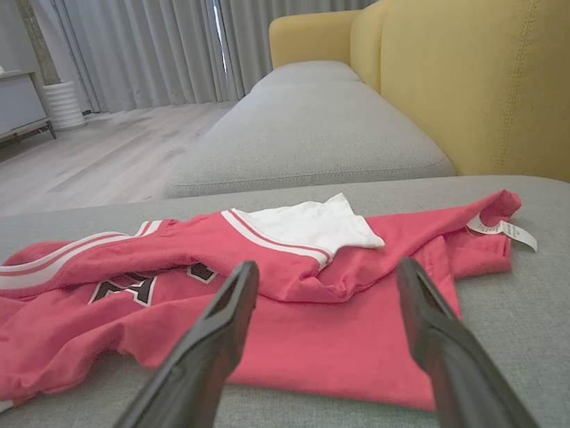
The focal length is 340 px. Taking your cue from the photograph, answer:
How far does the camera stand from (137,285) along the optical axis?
24.2 cm

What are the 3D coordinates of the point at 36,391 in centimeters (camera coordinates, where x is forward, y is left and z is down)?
(19.2, 13.7, 9.8)

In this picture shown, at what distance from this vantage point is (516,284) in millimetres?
227

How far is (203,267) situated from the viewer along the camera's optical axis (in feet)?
0.83

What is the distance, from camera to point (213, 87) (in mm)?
3603

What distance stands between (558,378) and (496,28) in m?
0.54

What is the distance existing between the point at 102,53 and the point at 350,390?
4.14m

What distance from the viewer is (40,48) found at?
292.5cm

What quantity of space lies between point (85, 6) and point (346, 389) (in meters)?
4.19

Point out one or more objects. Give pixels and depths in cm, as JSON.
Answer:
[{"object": "red cloth", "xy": [322, 326], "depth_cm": 21.0}, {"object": "yellow backrest", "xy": [537, 70], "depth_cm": 46.6}]

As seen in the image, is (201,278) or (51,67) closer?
(201,278)

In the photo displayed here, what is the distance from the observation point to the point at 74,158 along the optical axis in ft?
7.33

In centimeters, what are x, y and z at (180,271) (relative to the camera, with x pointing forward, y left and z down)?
(25.0, 7.3, 4.1)

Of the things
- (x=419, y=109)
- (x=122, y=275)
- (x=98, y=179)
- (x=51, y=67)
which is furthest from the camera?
(x=51, y=67)

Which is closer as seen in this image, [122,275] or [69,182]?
[122,275]

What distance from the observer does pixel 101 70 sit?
361.1 centimetres

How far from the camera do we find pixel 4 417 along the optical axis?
19.0cm

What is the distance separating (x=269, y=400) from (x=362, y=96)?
42.33 inches
